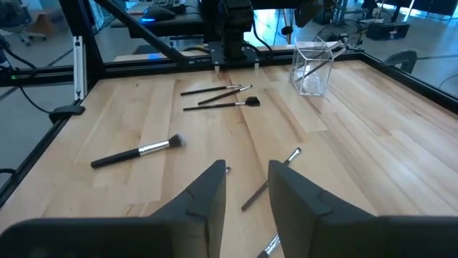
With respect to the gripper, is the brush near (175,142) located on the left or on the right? left
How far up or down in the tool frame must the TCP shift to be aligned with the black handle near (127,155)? down by 9.9cm
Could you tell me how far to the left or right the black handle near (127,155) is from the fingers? left by 15.8cm
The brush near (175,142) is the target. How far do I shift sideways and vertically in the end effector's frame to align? left by 9.2cm; down by 9.0cm
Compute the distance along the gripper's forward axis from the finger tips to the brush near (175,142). 24.2cm
